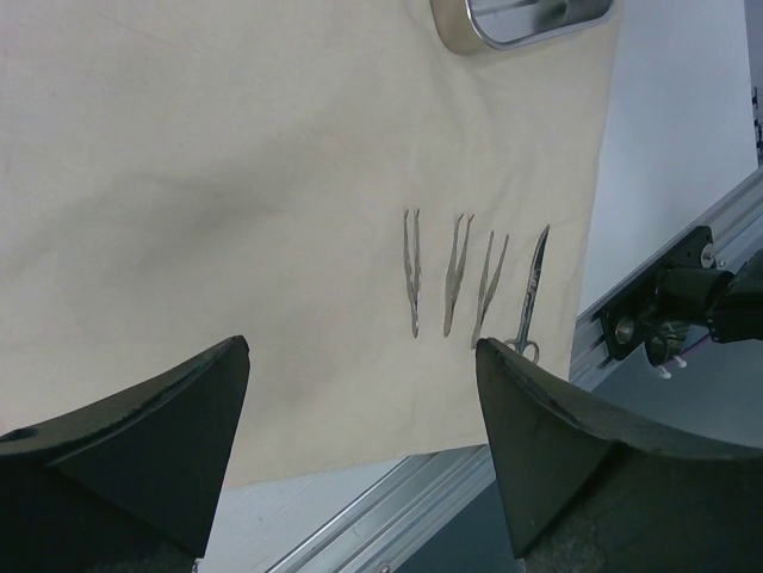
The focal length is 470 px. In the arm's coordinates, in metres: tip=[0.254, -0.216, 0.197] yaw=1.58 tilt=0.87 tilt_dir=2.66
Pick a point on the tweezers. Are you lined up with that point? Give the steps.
Tweezers: pixel (411, 275)
Where the gripper would land if it went straight down: (242, 282)
Gap right in the image ~ 0.128 m
Gap up in the image ~ -0.001 m
Image right, in the arm's axes = (cos(yaw), sin(yaw)) = (cos(1.58), sin(1.58)) = (-0.009, 1.000)
Image up, in the arm's axes = (-sin(yaw), cos(yaw)) = (-1.000, -0.009)
Move = gap right * image right + gap up * image up = 0.128 * (-0.009, 1.000) + (-0.001) * (-1.000, -0.009) = (0.000, 0.128) m
Target = tip + move = (0.254, -0.216) + (0.000, 0.128) = (0.254, -0.088) m
Distance to move = sqrt(0.000**2 + 0.128**2) = 0.128 m
Lined up (within 0.02 m)? 0.128 >= 0.02, so no
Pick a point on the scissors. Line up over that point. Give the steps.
Scissors: pixel (537, 267)
Where the gripper would land if it went straight down: (242, 282)
Gap right in the image ~ 0.264 m
Gap up in the image ~ -0.001 m
Image right, in the arm's axes = (cos(yaw), sin(yaw)) = (cos(1.58), sin(1.58)) = (-0.009, 1.000)
Image up, in the arm's axes = (-sin(yaw), cos(yaw)) = (-1.000, -0.009)
Move = gap right * image right + gap up * image up = 0.264 * (-0.009, 1.000) + (-0.001) * (-1.000, -0.009) = (-0.001, 0.264) m
Target = tip + move = (0.254, -0.216) + (-0.001, 0.264) = (0.253, 0.048) m
Distance to move = sqrt((-0.001)**2 + 0.264**2) = 0.264 m
Lined up before the move (within 0.02 m)? 0.264 >= 0.02, so no
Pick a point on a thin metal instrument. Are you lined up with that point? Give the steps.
Thin metal instrument: pixel (485, 291)
Where the gripper would land if it went straight down: (242, 282)
Gap right in the image ~ 0.204 m
Gap up in the image ~ -0.019 m
Image right, in the arm's axes = (cos(yaw), sin(yaw)) = (cos(1.58), sin(1.58)) = (-0.009, 1.000)
Image up, in the arm's axes = (-sin(yaw), cos(yaw)) = (-1.000, -0.009)
Move = gap right * image right + gap up * image up = 0.204 * (-0.009, 1.000) + (-0.019) * (-1.000, -0.009) = (0.017, 0.204) m
Target = tip + move = (0.254, -0.216) + (0.017, 0.204) = (0.271, -0.012) m
Distance to move = sqrt(0.017**2 + 0.204**2) = 0.205 m
Lined up (within 0.02 m)? 0.205 >= 0.02, so no
